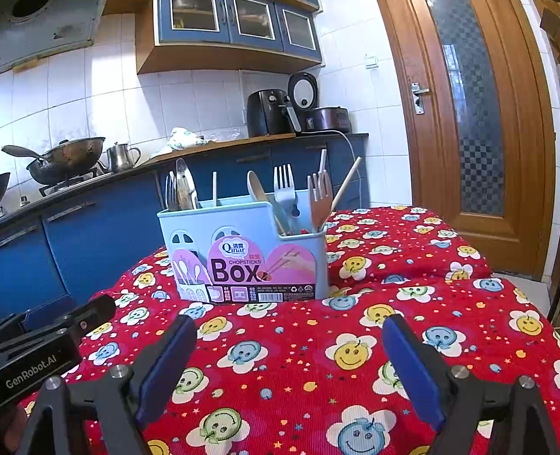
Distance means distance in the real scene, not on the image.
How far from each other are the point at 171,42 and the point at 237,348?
3.887 feet

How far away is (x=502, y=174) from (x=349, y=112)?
3.249 feet

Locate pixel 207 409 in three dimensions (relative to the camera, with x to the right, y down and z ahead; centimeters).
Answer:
(-5.1, 12.4, 14.5)

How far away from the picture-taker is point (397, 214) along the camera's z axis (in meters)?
0.496

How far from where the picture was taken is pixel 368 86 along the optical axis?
1.375 meters

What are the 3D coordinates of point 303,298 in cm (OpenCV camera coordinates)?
(2.4, 7.5, 27.4)

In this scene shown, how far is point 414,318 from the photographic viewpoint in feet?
0.649

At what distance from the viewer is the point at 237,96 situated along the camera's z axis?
1.454 metres

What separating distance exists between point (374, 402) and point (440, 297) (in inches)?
5.27

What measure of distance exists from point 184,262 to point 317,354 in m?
0.180

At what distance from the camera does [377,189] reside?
1570 millimetres

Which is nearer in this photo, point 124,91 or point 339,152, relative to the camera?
point 124,91

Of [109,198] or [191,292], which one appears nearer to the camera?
[191,292]

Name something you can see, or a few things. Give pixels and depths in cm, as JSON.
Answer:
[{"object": "light blue utensil box", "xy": [244, 253], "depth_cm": 26.7}, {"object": "red smiley-flower tablecloth", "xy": [309, 361], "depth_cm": 17.9}]

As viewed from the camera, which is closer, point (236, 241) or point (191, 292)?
point (236, 241)

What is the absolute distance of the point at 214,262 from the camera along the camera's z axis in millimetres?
274

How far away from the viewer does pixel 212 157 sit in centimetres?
85.0

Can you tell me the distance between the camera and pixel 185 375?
0.181 meters
